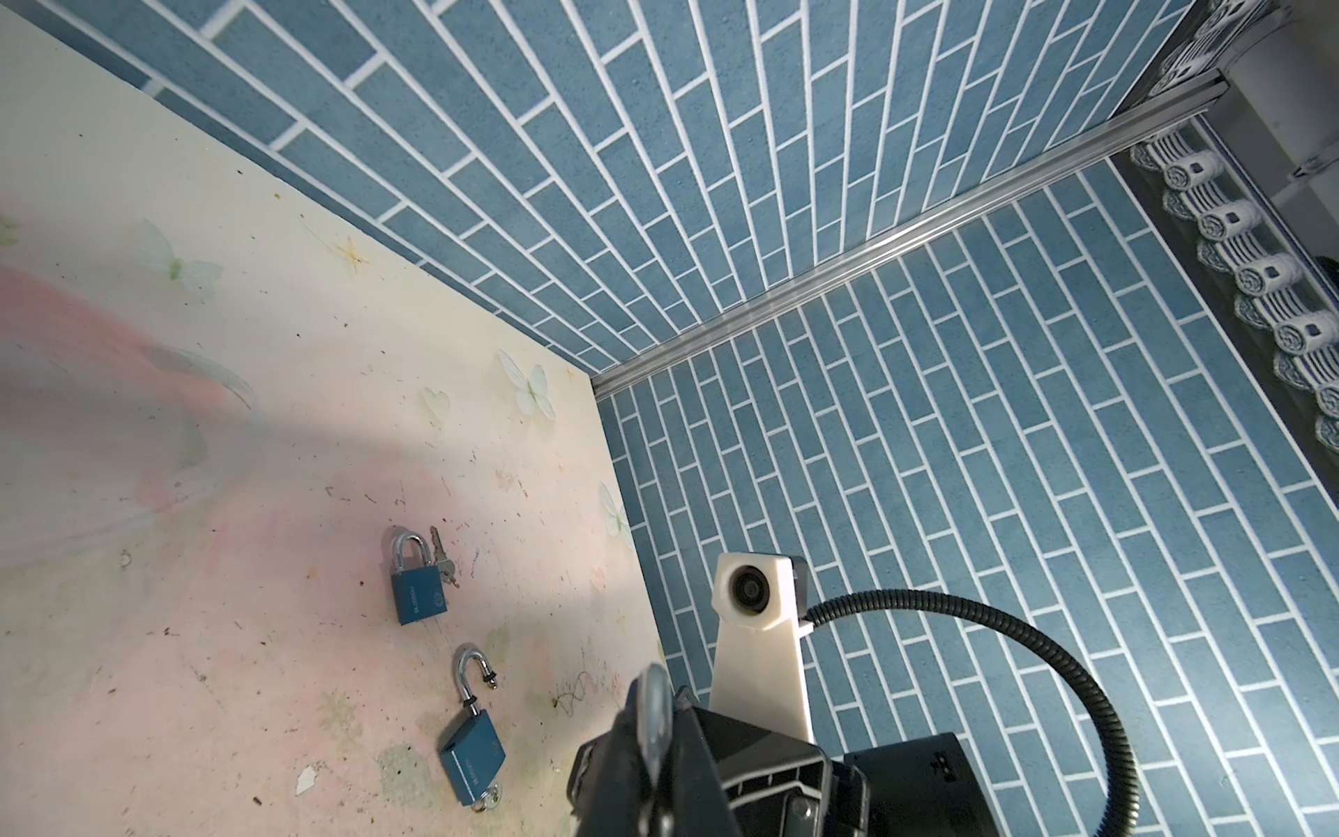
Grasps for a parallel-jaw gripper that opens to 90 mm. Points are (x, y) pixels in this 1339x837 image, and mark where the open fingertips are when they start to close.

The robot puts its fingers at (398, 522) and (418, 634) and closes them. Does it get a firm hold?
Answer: Yes

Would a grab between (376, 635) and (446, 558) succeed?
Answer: Yes

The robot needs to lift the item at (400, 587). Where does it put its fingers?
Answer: [[377, 611], [443, 564]]

